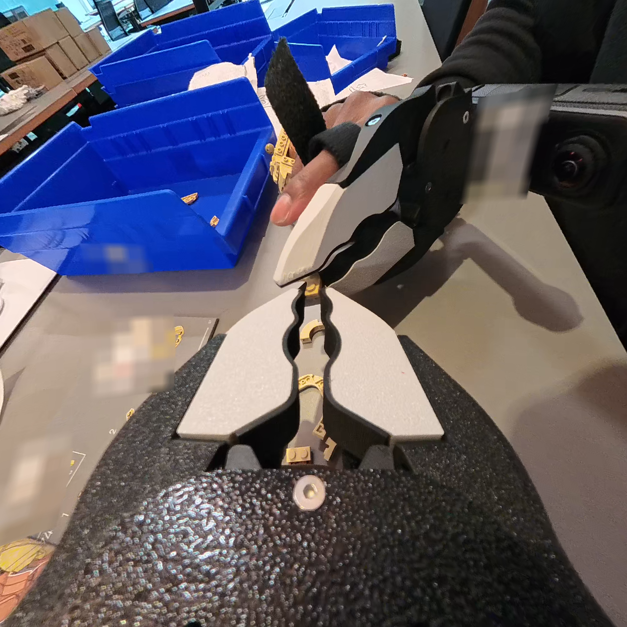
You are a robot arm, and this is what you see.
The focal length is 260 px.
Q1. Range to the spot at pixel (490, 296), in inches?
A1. 8.0in

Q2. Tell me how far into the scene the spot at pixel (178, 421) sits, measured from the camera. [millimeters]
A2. 65mm

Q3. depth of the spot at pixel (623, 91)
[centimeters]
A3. 10.5cm

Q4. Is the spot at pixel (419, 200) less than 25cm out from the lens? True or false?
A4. true

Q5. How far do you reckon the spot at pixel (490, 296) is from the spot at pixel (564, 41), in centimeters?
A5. 23.9cm

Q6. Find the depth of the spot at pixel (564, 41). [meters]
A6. 0.229m

